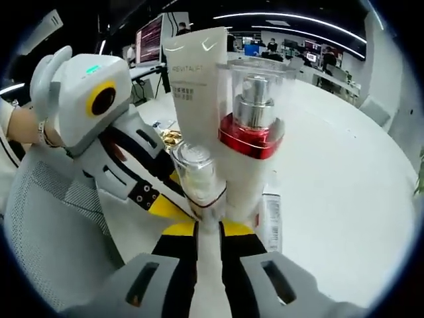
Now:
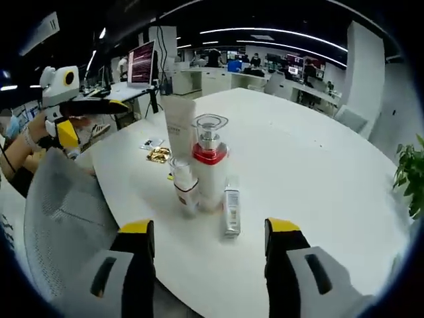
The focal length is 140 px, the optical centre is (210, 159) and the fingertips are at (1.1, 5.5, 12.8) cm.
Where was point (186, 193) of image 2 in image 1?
[204, 210]
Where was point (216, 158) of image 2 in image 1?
[269, 146]
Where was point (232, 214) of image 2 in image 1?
[274, 233]
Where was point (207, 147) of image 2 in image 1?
[251, 121]
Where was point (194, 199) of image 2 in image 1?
[218, 216]
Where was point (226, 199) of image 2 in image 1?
[263, 208]
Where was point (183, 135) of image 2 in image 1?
[199, 98]
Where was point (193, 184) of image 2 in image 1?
[217, 194]
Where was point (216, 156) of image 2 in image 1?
[268, 142]
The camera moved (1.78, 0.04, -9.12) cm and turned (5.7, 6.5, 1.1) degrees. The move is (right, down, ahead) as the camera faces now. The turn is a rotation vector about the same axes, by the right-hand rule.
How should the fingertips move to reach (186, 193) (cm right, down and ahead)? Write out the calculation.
In image 1: (204, 210)
Lens distortion: small
Corrected for the turn = (204, 210) rotated by (-5.7, -6.5, -1.1) degrees = (188, 227)
Parallax in y = 227 - 193 = 34 px
Pixels from centre = 227 - 159 = 68 px
Depth = (focal length * move down - pixels from centre * move ahead) / parallax = (140 * 0.04 - 68 * (-9.12)) / 34 = (5.6 - (-620.16)) / 34 = 625.76 / 34 = 18.4 cm
Right of the camera: about -3.2 cm
Down from the camera: about 4.7 cm
Offset = (right, down, depth) - fingertips = (-3.2, 4.7, 18.4) - (1.1, 5.5, 12.8) = (-4.3, -0.8, 5.6) cm
If I closed now, would that point be between the fingertips? no
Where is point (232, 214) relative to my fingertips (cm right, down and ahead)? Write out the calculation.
In image 1: (274, 233)
Lens distortion: too large to triangulate
Estimated depth: about 20.6 cm
Right of the camera: about 3.6 cm
Down from the camera: about 8.7 cm
Offset = (right, down, depth) - fingertips = (3.6, 8.7, 20.6) - (1.1, 5.5, 12.8) = (2.5, 3.2, 7.8) cm
If I closed now, would that point be between the fingertips? no
